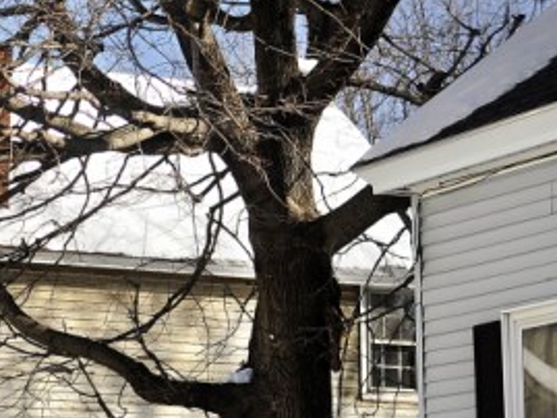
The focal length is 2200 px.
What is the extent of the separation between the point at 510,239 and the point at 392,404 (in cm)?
1402

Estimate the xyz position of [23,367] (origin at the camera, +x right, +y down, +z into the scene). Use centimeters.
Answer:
(-335, 209, 2890)

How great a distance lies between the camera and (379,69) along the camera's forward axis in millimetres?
22294

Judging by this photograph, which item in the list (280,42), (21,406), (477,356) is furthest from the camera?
(21,406)

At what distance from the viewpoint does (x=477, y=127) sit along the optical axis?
1597cm

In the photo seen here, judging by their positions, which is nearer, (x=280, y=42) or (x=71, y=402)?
(x=280, y=42)

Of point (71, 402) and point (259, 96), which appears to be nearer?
point (259, 96)

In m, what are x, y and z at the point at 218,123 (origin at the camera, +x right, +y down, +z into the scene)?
(-0.50, -0.71, 18.30)

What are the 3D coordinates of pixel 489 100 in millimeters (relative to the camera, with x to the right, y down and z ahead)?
(1555, -801, 16500)

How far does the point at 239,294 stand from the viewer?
29307 millimetres

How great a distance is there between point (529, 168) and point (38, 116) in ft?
13.2

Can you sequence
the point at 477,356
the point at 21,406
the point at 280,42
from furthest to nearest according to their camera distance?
the point at 21,406 > the point at 280,42 > the point at 477,356

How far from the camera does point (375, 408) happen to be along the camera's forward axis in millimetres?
28568

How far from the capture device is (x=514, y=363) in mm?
15948

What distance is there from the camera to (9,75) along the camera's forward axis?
1676 centimetres

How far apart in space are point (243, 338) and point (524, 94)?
14130 mm

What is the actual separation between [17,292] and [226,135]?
365 inches

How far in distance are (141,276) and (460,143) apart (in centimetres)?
1291

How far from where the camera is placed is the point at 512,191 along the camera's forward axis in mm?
16152

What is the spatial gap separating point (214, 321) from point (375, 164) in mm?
12352

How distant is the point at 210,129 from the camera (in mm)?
18323

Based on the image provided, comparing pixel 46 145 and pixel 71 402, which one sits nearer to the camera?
pixel 46 145

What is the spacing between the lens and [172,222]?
96.5 feet
